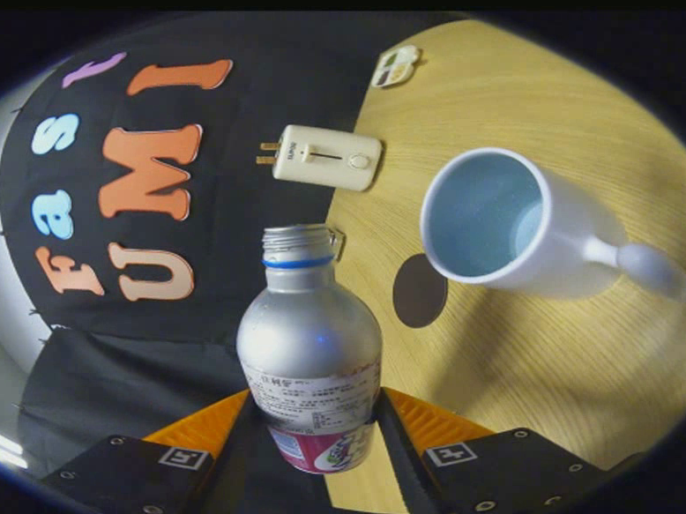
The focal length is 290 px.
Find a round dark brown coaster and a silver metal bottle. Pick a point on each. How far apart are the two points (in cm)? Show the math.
Round dark brown coaster: pixel (420, 291), depth ≈ 30.7 cm
Silver metal bottle: pixel (309, 343), depth ≈ 9.8 cm
Gap across the image ≈ 12.7 cm
Depth gap = 30.7 - 9.8 = 20.9 cm
Distance = √(gap across the image² + depth gap²) = √(12.7² + 20.9²) = 24.5 cm
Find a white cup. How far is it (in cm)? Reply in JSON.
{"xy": [500, 220], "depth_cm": 15.3}
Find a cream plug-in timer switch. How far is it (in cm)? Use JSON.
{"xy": [325, 158], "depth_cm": 39.6}
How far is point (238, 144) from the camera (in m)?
0.67
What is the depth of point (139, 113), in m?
0.53
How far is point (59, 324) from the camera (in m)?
1.12
